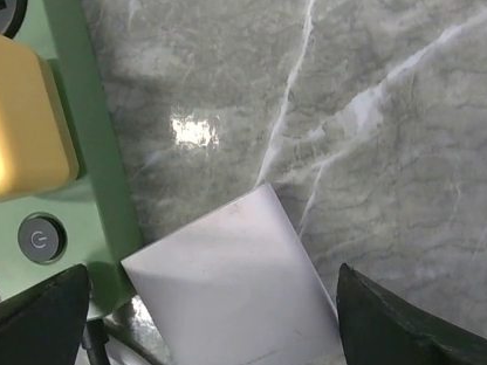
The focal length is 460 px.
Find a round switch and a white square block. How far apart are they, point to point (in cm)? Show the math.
Round switch: pixel (40, 239), depth ≈ 15.1 cm
White square block: pixel (235, 294), depth ≈ 14.2 cm
Offset across the image ≈ 6.6 cm
Depth offset = 15.1 − 14.2 = 0.9 cm
Straight-line distance = √(offset across the image² + depth offset²) = √(6.6² + 0.9²) = 6.7 cm
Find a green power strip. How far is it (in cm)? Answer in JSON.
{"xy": [98, 194], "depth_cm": 15.0}
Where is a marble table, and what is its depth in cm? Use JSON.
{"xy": [430, 83], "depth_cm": 15.4}
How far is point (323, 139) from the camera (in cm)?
16.2
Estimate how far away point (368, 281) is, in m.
0.13
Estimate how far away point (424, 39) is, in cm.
15.3
